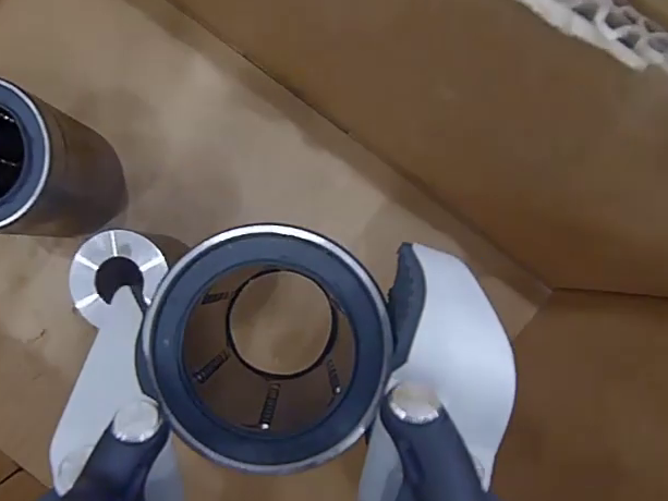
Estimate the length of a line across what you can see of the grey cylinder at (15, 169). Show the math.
Physical span ~ 4.7 cm
Endpoints: (12, 232), (20, 89)
Span in the image = sqrt((20 - 12)**2 + (232 - 89)**2) = 143 px
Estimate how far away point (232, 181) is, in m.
0.231
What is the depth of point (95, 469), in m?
0.082
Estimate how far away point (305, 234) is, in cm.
9.9
